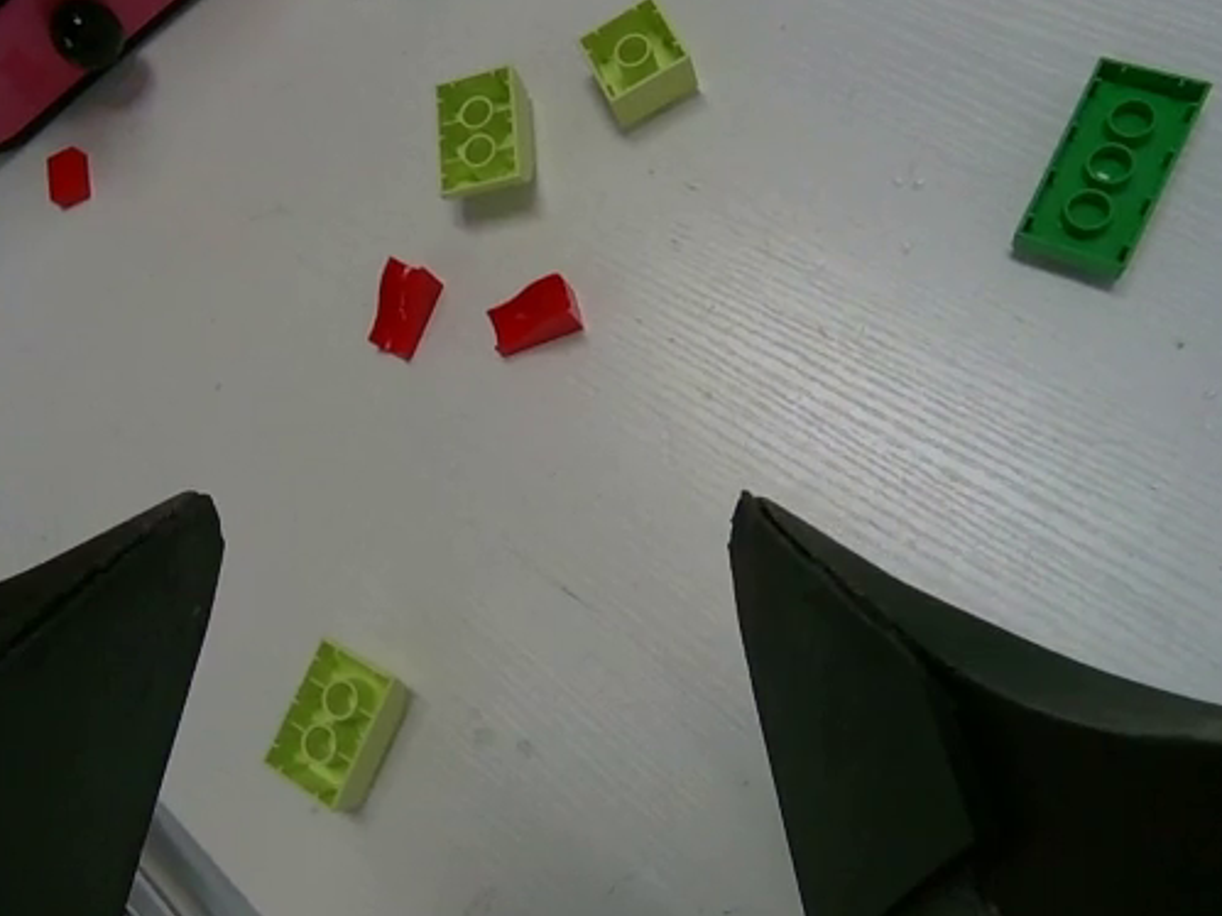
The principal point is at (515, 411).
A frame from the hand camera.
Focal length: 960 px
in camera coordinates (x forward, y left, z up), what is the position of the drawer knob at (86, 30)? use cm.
[41.5, 18.7, 16.6]
